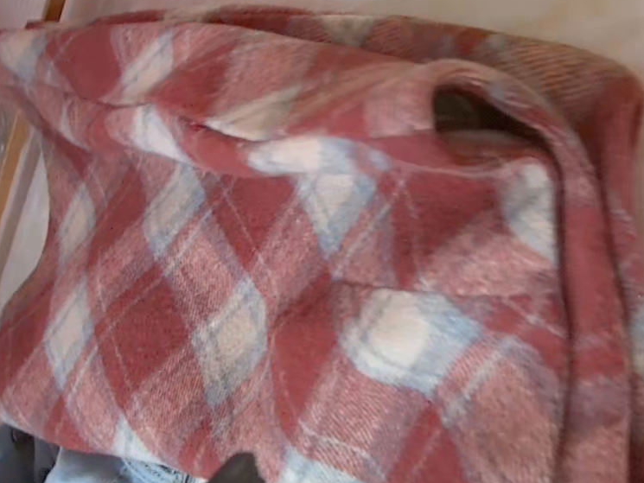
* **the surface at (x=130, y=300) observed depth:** 35.1 cm
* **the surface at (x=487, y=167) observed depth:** 15.3 cm
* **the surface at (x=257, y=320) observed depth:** 30.4 cm
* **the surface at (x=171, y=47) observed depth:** 29.9 cm
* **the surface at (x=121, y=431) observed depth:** 34.1 cm
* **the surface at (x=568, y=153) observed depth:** 15.4 cm
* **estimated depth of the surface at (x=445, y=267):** 19.0 cm
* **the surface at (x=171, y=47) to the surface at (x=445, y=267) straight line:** 18.4 cm
